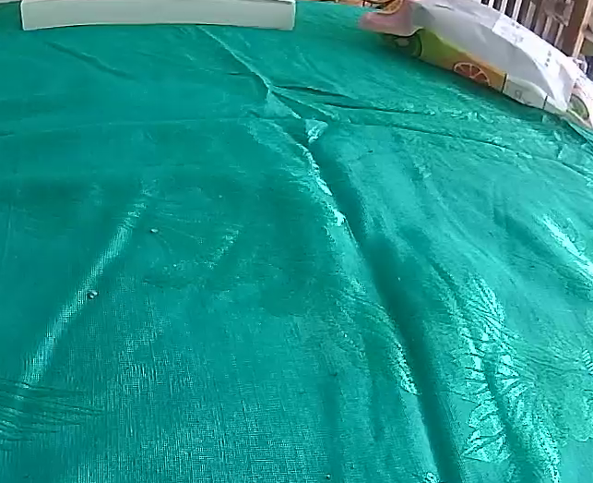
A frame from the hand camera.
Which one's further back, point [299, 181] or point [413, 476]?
point [299, 181]
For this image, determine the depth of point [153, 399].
0.134 meters
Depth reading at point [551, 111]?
0.404 meters
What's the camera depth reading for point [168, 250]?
0.183 meters
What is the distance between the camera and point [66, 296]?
0.158 meters
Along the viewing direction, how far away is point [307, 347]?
0.160 meters
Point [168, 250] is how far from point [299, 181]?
0.073 meters
